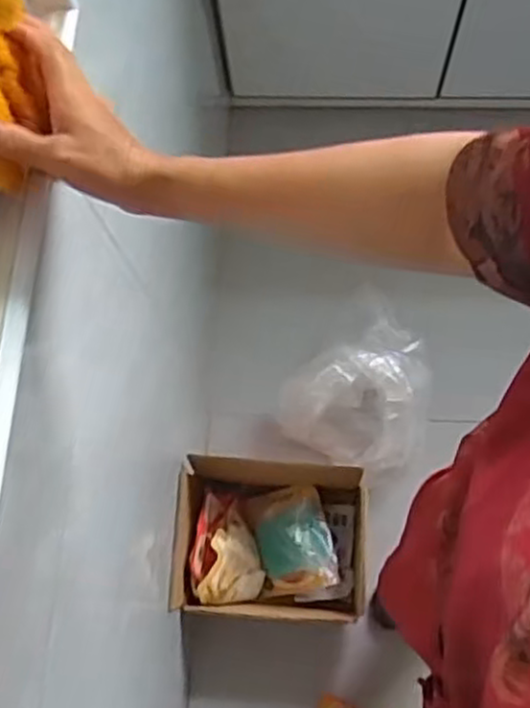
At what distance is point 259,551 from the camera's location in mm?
1364

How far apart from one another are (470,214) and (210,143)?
4.529ft

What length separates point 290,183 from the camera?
1.581 feet

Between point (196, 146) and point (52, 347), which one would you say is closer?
point (52, 347)

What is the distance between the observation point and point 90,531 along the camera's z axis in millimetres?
1263

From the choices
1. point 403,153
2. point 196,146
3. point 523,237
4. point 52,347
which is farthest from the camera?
point 196,146

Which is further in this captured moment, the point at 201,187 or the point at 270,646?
the point at 270,646

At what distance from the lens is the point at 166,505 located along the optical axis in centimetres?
132.3

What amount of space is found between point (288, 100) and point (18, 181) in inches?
48.95

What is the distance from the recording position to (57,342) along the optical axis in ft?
4.091

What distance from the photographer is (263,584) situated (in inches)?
52.86

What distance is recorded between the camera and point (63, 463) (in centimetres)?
126.1

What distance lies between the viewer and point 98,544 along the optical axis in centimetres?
126.5

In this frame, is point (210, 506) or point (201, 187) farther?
point (210, 506)

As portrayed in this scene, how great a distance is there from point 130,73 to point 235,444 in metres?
0.776

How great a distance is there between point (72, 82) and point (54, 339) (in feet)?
2.625

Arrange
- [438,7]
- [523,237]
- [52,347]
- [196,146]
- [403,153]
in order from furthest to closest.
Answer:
[196,146]
[438,7]
[52,347]
[403,153]
[523,237]

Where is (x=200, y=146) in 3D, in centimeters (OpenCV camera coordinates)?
(-15.2, -49.7, 171.1)

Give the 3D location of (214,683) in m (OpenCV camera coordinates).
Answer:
(-0.092, 0.598, 1.381)

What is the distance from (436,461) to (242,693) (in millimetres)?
552

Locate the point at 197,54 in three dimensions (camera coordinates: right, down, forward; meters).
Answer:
(-0.138, -0.620, 1.470)

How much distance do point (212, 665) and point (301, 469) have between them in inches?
17.87

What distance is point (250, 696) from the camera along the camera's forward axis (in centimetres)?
138.5
